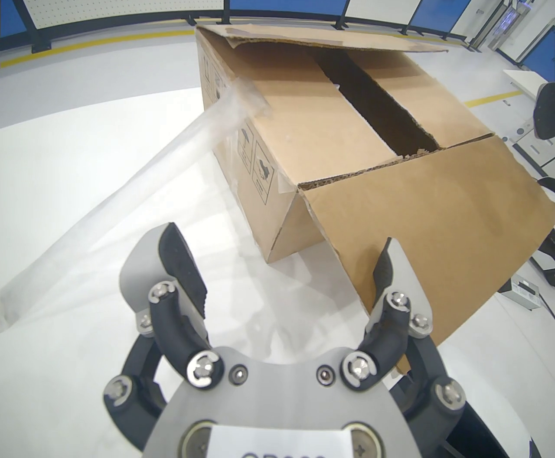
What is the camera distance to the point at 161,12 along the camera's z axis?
1504 mm

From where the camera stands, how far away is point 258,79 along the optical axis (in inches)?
7.43

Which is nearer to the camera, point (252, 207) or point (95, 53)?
point (252, 207)

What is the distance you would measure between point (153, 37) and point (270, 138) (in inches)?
86.30

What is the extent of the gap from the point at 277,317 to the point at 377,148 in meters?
0.21

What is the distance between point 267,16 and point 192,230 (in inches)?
105.98

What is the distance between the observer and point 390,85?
238mm

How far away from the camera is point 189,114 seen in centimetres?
37.1

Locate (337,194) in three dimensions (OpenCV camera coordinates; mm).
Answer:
(37, -23, 140)

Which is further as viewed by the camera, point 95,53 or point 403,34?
point 403,34

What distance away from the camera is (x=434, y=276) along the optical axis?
0.14 metres

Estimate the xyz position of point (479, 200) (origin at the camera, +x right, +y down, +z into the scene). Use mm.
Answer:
(177, -26, 177)

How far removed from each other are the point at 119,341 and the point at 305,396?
24.9 cm

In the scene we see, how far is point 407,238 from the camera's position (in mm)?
134

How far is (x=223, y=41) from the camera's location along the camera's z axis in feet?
0.69

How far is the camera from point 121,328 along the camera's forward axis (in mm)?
215

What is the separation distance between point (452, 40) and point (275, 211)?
582.2cm

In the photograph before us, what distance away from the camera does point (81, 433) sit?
0.554 feet

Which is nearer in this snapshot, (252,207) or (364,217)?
(364,217)

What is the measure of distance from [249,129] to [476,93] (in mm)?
3772

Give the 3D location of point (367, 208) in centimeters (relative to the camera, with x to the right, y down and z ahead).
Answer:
(5.6, -1.3, 13.6)

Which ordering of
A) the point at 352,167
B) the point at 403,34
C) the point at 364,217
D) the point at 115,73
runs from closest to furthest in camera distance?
the point at 364,217
the point at 352,167
the point at 115,73
the point at 403,34

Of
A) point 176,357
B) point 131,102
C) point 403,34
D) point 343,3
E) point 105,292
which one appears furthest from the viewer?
point 403,34
